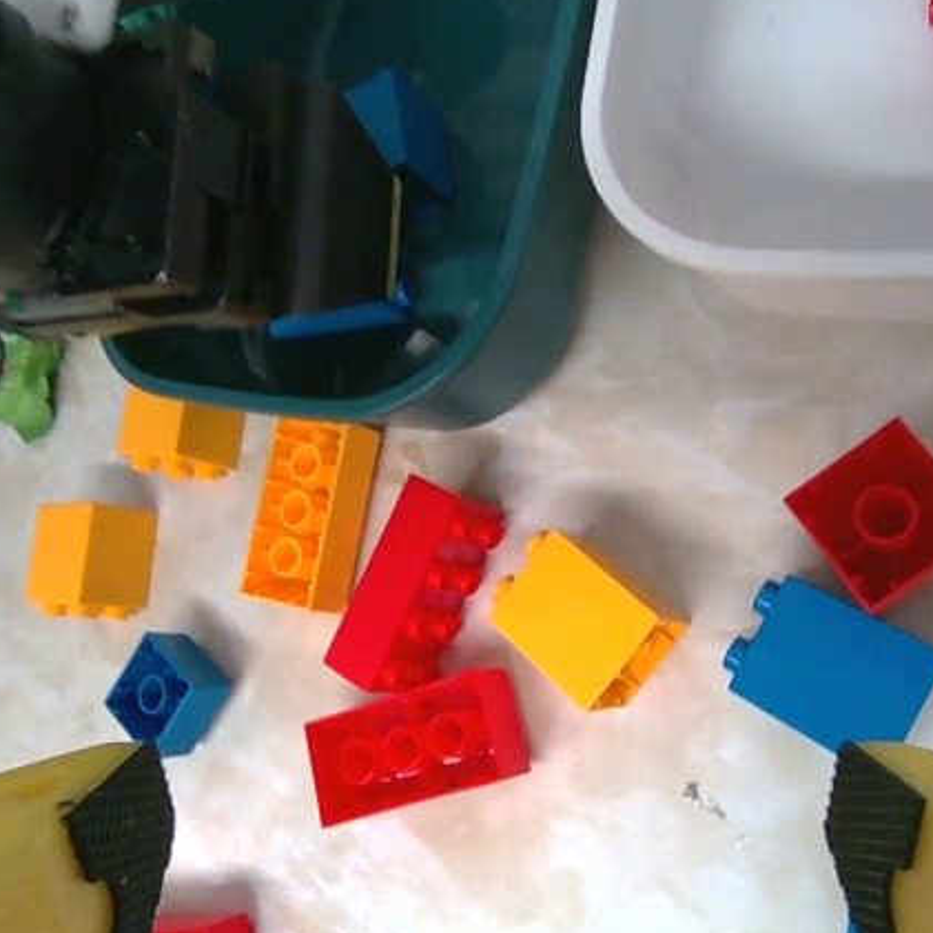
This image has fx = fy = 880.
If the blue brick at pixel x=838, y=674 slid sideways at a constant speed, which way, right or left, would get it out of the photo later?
Left
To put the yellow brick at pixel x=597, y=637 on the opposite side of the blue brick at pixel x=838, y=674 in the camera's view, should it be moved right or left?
Right
